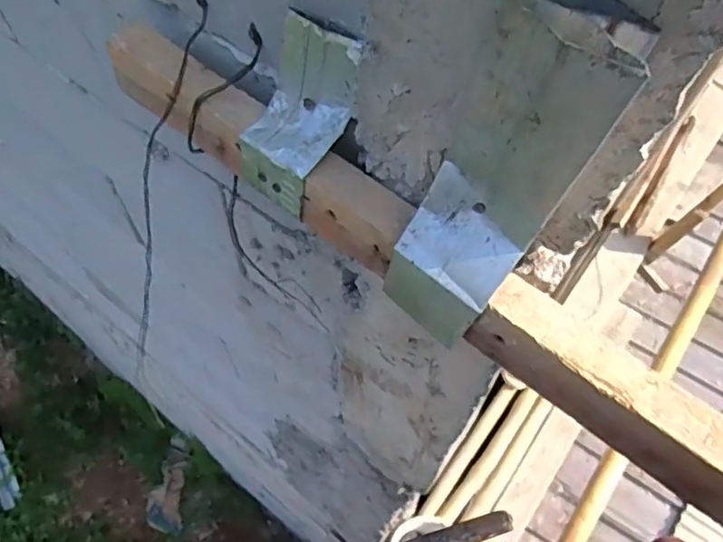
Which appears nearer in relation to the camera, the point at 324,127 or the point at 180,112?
the point at 324,127

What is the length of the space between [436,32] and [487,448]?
198.0 centimetres

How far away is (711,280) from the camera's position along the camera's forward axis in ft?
5.68

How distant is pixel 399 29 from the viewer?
11.98 inches

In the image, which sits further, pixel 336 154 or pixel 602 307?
pixel 602 307

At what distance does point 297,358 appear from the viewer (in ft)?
3.02

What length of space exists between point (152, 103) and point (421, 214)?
0.25 meters

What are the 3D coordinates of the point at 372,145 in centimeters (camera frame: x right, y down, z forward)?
(0.7, -8.2, 37.9)

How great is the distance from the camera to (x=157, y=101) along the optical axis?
45.5 centimetres

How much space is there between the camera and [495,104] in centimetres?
27.0

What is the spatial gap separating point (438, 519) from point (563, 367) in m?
1.82

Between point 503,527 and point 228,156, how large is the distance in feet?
1.06

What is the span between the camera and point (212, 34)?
1.456 ft

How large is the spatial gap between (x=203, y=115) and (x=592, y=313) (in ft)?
7.98

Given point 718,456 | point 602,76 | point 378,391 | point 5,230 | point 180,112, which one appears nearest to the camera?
point 602,76

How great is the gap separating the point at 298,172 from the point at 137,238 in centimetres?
72.3

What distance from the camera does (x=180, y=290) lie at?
1109 millimetres

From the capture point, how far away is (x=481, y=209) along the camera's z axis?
0.34 metres

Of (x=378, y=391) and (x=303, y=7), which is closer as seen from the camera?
(x=303, y=7)

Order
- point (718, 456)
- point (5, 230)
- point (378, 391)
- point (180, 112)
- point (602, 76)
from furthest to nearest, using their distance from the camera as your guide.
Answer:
1. point (5, 230)
2. point (378, 391)
3. point (180, 112)
4. point (718, 456)
5. point (602, 76)

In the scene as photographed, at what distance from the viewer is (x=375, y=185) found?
40.0cm

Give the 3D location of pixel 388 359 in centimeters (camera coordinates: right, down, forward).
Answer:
(2.8, 9.4, 61.8)

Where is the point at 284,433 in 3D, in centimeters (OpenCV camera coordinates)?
(-19.7, 41.8, 149.3)
